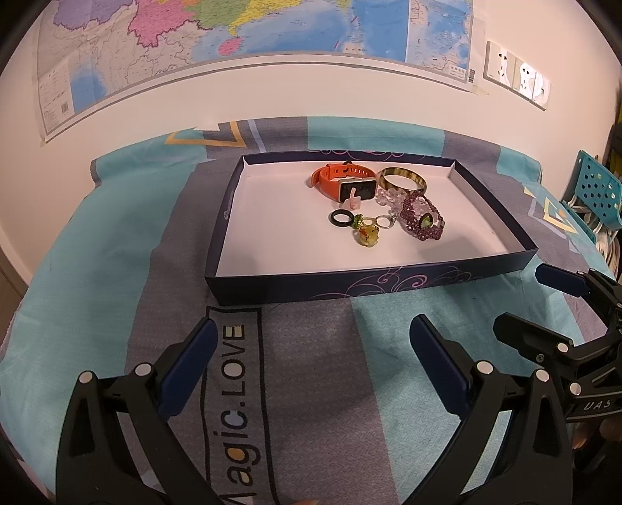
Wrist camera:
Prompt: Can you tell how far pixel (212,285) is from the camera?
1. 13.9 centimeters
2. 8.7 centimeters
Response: 1. 13.9 centimeters

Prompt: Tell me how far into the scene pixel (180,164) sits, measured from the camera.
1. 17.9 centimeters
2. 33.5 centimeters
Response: 2. 33.5 centimeters

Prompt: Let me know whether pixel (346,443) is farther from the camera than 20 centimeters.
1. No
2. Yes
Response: 1. No

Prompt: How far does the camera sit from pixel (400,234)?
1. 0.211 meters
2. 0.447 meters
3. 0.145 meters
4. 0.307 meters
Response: 1. 0.211 meters

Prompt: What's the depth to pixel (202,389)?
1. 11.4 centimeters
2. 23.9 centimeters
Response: 1. 11.4 centimeters

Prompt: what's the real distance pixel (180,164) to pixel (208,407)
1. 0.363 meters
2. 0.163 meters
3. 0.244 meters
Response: 1. 0.363 meters

